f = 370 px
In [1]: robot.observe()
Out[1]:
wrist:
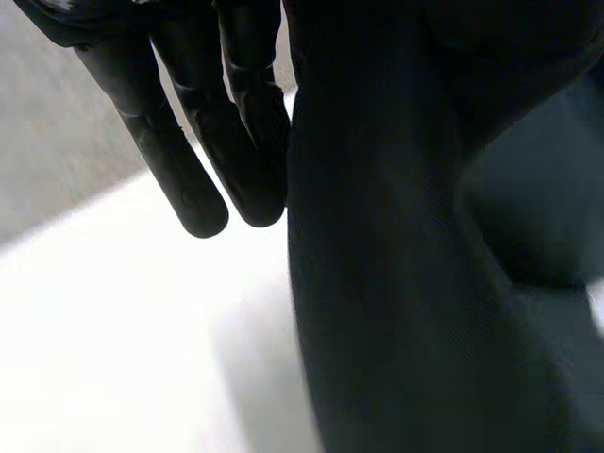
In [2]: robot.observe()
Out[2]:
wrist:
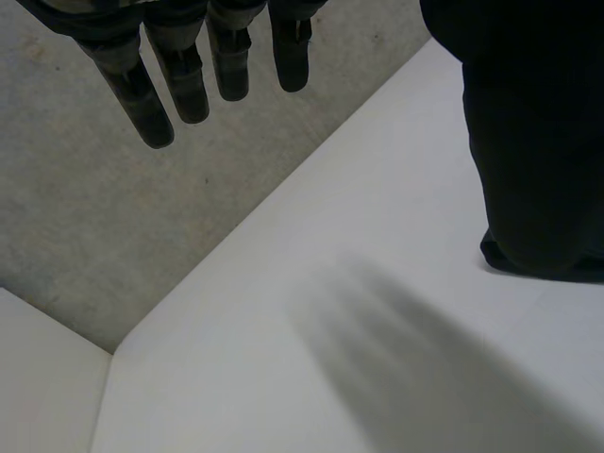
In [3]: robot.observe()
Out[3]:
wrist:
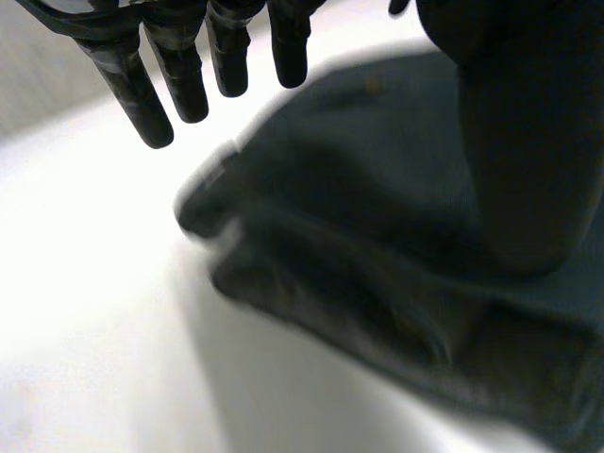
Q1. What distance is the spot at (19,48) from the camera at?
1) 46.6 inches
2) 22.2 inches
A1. 2

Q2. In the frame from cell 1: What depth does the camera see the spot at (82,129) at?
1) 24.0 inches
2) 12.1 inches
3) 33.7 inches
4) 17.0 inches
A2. 1

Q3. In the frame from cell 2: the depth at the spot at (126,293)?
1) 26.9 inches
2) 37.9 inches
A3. 1

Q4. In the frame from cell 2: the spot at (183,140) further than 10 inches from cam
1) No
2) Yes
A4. 2

